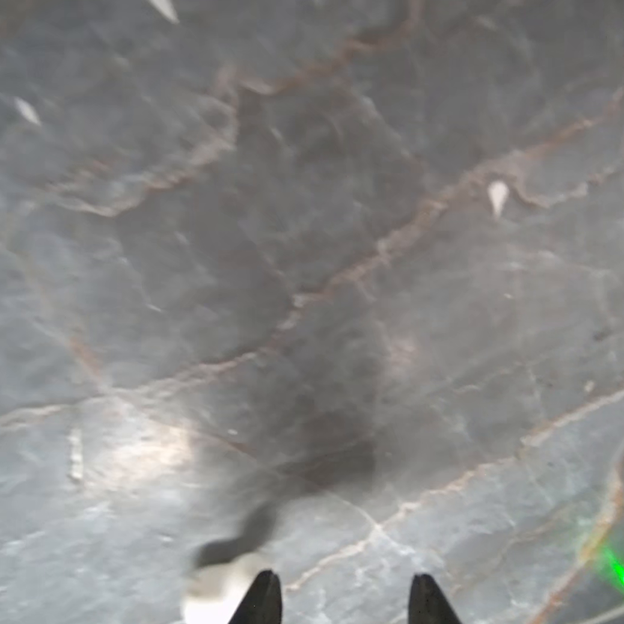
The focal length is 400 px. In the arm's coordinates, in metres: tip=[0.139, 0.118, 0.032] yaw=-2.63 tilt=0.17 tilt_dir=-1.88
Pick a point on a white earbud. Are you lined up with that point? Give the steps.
White earbud: at (213, 590)
Spot straight below the gripper: (332, 510)
Offset right in the picture ≈ -0.036 m
Offset up in the picture ≈ -0.022 m
Picture right, in the arm's axes = (cos(yaw), sin(yaw)) = (cos(-2.63), sin(-2.63)) = (-0.872, -0.490)
Picture up, in the arm's axes = (-sin(yaw), cos(yaw)) = (0.490, -0.872)
Move = offset right * picture right + offset up * picture up = -0.036 * (-0.872, -0.490) + (-0.022) * (0.490, -0.872) = (0.021, 0.037) m
Target = tip + move = (0.139, 0.118) + (0.021, 0.037) = (0.160, 0.155) m
Distance to move = sqrt(0.021^2 + 0.037^2) = 0.043 m
Lined up (within 0.02 m)? 0.043 >= 0.02, so no
